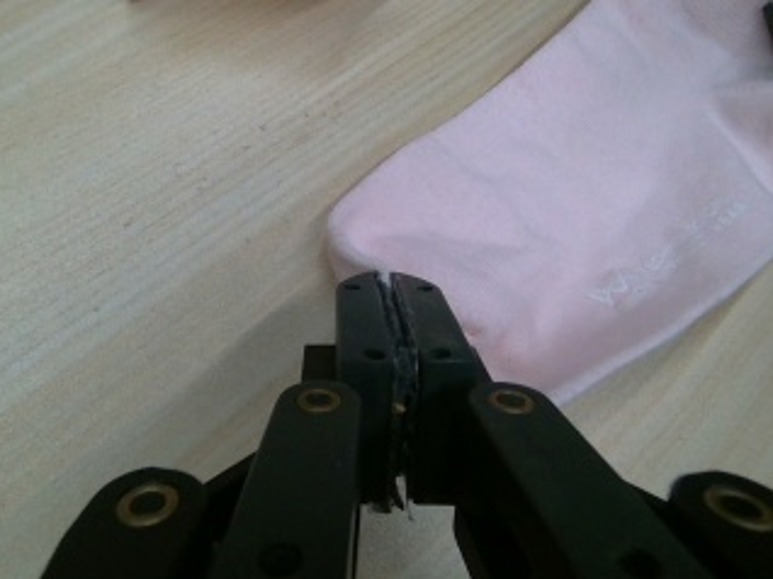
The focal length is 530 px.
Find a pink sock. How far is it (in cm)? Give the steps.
Location: (604, 195)
Endpoints: (516, 70), (701, 312)
Span in pixels = √((701 − 516)² + (312 − 70)²) = 305 px
Real span ≈ 8.1 cm
Distance = focal length × real span ÷ span in pixels = 530 × 8.1 ÷ 305 = 14.1 cm
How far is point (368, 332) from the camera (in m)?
0.084
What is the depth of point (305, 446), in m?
0.063
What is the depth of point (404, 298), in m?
0.094
